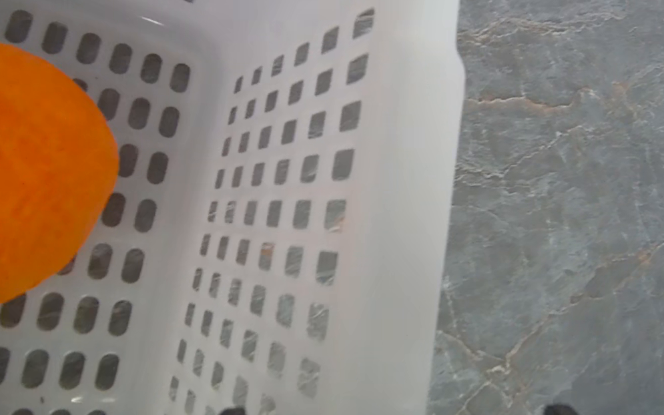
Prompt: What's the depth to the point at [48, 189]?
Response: 11.8 cm, roughly.

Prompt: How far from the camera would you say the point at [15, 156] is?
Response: That's 11.5 cm.

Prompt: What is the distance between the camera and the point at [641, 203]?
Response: Somewhere near 26.1 cm.

